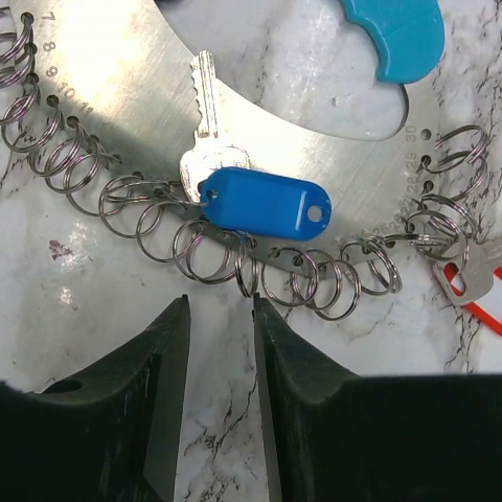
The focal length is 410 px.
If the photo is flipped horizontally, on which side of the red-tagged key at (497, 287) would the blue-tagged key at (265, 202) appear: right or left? right
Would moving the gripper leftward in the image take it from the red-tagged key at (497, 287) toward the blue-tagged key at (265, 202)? yes
